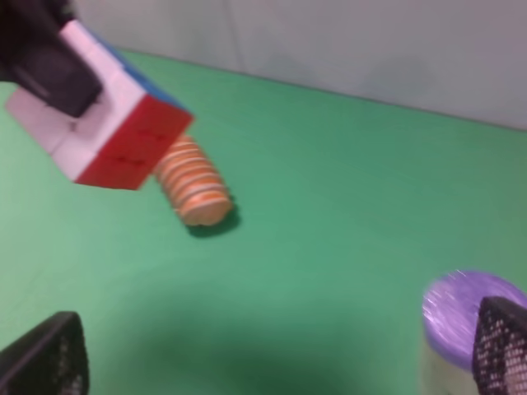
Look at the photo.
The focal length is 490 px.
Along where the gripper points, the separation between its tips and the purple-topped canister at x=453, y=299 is 16 cm.
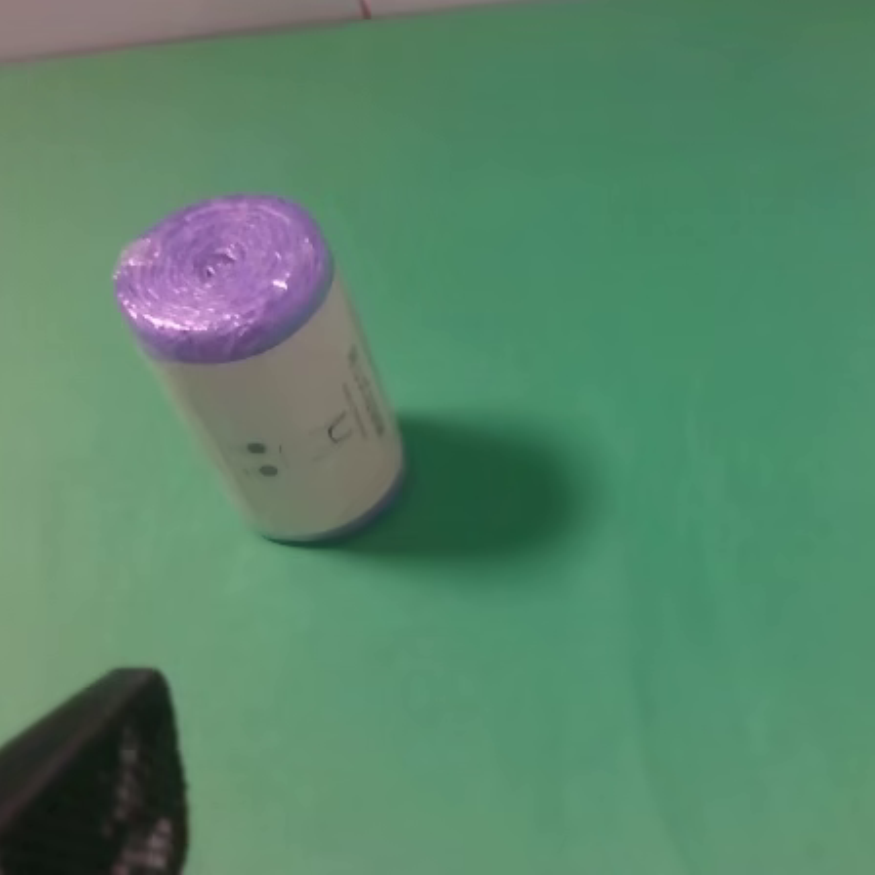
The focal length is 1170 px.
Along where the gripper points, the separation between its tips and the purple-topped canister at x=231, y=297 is 24 cm.
